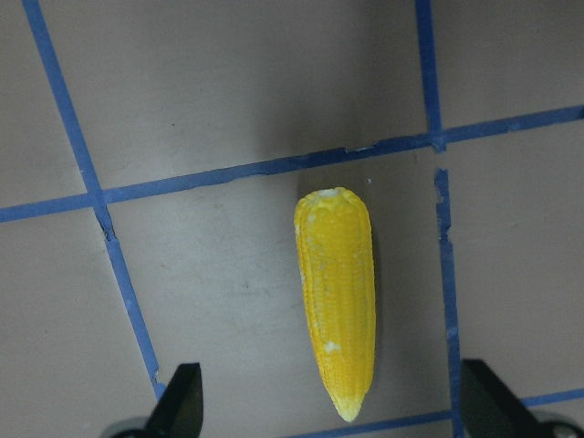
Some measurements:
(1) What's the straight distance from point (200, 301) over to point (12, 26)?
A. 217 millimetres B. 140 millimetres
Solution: A
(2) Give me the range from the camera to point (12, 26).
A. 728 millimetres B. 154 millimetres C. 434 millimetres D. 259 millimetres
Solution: D
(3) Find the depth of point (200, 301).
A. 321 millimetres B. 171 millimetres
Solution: A
